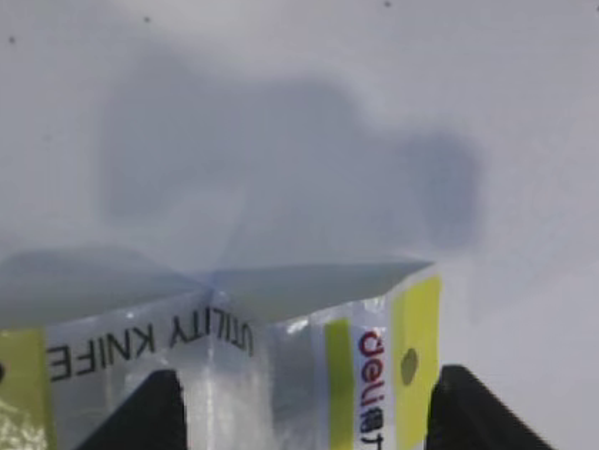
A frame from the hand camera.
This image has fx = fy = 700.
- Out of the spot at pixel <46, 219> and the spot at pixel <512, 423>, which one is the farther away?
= spot at pixel <46, 219>
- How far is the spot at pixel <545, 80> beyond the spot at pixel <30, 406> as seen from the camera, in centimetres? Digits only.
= 2.2
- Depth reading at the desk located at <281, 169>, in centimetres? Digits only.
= 13.1
